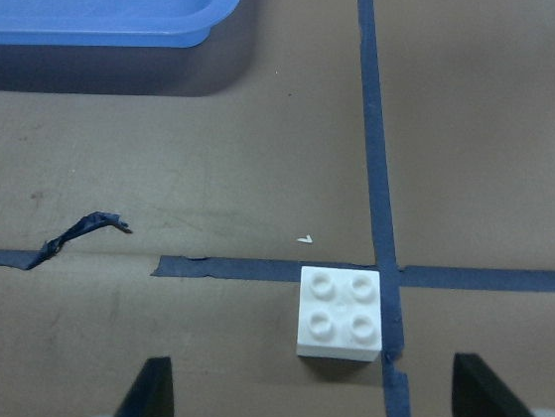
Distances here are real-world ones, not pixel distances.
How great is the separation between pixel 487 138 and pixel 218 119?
0.14 metres

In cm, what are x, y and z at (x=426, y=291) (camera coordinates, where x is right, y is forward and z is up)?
(6.6, 20.3, -3.7)

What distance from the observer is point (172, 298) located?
20.5cm

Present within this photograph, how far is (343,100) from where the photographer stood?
0.26 metres

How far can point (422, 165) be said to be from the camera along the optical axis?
235mm

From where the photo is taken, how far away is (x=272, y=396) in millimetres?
185

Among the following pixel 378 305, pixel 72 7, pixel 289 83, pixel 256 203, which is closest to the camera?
pixel 378 305

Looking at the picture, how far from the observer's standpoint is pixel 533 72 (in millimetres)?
264

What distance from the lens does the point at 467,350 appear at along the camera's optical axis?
191 mm

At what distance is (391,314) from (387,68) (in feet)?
0.48

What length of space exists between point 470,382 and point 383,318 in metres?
0.07

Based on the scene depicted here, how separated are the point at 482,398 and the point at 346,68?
0.20 meters

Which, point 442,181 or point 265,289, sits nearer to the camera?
point 265,289

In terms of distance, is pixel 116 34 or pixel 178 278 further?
pixel 116 34

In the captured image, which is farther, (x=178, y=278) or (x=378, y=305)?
(x=178, y=278)

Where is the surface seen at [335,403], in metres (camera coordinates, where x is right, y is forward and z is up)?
(0.023, 0.183, -0.077)

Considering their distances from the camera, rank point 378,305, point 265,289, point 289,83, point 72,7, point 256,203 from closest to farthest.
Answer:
point 378,305 < point 265,289 < point 256,203 < point 289,83 < point 72,7

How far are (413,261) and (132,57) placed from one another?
0.20 m

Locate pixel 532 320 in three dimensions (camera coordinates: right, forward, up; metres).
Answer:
(0.109, 0.196, -0.048)

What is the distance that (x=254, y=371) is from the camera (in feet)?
0.62

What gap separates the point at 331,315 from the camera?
177mm

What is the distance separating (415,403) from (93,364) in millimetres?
132

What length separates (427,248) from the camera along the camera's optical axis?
0.21 metres
